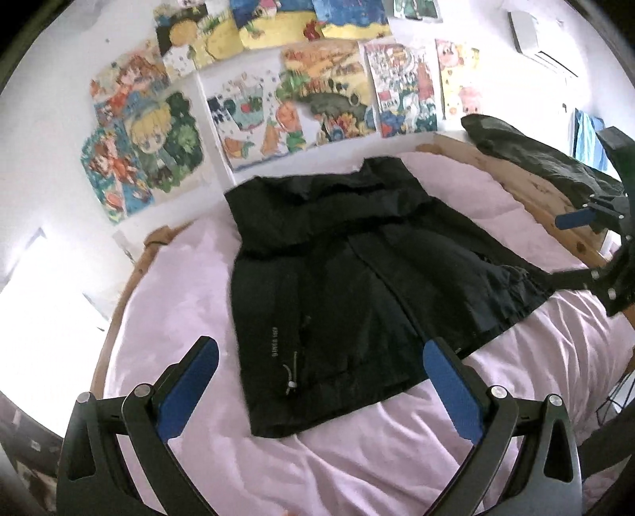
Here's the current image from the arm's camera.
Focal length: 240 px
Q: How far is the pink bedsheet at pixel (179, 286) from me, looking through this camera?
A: About 42 cm from the camera.
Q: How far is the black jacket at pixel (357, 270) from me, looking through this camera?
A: About 37 cm from the camera.
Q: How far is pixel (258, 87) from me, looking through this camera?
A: About 58 cm from the camera.
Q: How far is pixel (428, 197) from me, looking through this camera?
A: About 53 cm from the camera.
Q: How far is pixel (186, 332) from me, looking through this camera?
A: About 33 cm from the camera.
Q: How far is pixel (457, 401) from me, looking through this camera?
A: About 7 cm from the camera.
